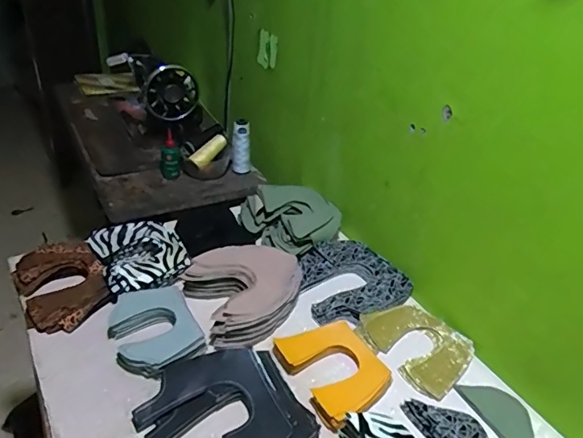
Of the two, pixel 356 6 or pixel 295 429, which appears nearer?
pixel 295 429

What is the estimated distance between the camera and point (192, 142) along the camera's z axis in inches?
44.10

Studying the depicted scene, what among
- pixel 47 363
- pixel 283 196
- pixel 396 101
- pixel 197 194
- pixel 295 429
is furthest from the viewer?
pixel 197 194

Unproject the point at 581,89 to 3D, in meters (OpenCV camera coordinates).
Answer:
(0.325, -0.145, 0.532)

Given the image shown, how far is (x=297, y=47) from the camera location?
1.011m

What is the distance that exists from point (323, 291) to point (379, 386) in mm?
215

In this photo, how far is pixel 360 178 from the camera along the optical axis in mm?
921

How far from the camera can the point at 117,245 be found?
845 millimetres

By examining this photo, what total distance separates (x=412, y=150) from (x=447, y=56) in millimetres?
153

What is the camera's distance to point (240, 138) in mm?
1130

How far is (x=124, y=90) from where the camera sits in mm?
1444

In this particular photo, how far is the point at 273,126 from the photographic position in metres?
1.143

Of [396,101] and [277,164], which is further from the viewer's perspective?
[277,164]

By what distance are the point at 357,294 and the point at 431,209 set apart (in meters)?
0.187

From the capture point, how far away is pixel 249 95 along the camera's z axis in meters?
1.191

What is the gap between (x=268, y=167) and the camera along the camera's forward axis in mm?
1167

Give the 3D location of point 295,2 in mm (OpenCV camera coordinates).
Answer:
(8, -450, 986)

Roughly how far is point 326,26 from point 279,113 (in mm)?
256

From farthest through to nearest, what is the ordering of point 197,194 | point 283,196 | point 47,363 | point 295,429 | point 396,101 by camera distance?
point 197,194, point 283,196, point 396,101, point 47,363, point 295,429

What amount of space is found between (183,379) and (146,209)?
0.487 m

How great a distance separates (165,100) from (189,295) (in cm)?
53.2

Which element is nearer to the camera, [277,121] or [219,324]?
[219,324]

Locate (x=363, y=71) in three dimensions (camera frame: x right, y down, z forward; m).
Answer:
(0.130, -0.266, 0.856)
